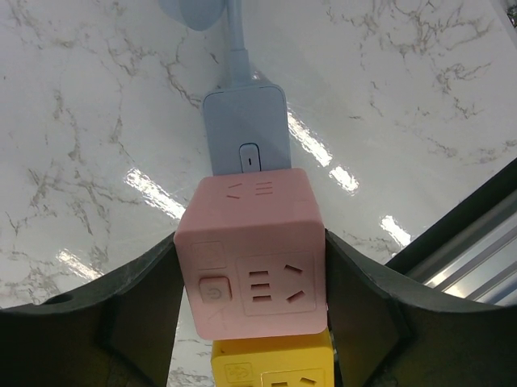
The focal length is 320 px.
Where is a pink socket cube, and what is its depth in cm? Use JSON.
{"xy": [250, 237], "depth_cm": 12.2}
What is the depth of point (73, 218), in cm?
20.5
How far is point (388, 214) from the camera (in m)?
0.23
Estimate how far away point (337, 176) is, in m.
0.21
